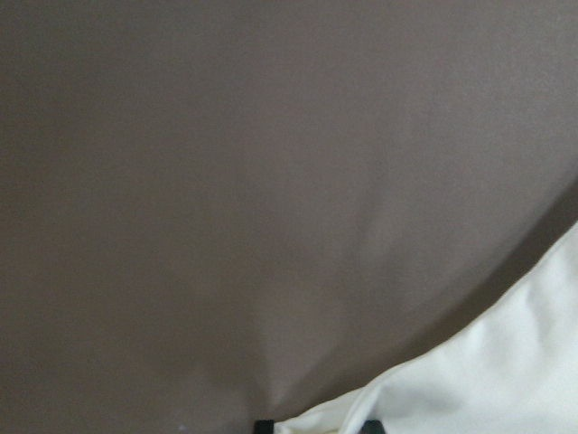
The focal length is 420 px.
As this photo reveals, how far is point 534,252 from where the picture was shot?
175 mm

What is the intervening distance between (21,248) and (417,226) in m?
0.153

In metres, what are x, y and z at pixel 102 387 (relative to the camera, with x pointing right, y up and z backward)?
(-0.069, -0.062, -0.156)

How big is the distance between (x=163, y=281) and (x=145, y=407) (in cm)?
4.7

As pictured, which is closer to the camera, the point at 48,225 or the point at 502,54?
the point at 48,225

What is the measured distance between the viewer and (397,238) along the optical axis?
0.170 metres

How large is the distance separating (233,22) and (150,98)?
0.045 metres

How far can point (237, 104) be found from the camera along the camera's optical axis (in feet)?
0.545

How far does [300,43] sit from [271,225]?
0.074m

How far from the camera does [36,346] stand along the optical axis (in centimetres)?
15.4

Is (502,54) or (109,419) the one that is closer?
(109,419)

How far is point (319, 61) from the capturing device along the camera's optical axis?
0.558 feet

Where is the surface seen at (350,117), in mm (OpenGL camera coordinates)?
(25, 41, -170)

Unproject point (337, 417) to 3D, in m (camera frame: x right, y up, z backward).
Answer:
(0.018, -0.074, -0.156)

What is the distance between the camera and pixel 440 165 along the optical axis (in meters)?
0.173

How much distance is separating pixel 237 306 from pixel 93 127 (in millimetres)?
87

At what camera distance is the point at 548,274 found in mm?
170

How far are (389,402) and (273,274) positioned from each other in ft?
0.210

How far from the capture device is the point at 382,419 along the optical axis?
0.506 ft

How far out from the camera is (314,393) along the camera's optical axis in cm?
16.3
